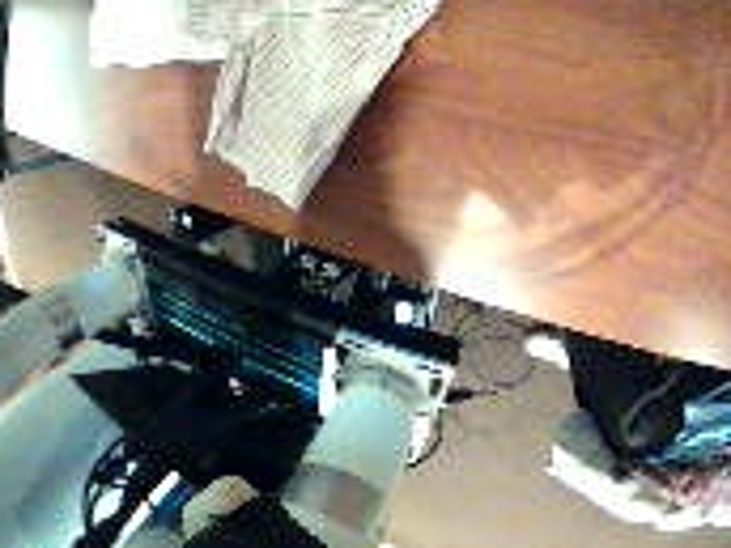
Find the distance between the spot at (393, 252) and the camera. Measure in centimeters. 22.5 cm
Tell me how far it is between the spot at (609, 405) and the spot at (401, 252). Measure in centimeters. 53.9 cm
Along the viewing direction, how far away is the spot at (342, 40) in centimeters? 15.7 cm
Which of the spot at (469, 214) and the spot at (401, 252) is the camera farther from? the spot at (401, 252)
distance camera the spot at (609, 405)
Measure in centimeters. 46.4 cm
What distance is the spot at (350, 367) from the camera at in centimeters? 35.4 cm
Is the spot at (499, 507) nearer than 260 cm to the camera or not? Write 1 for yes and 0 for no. 1
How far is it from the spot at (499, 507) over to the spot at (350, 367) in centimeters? 182.8 cm
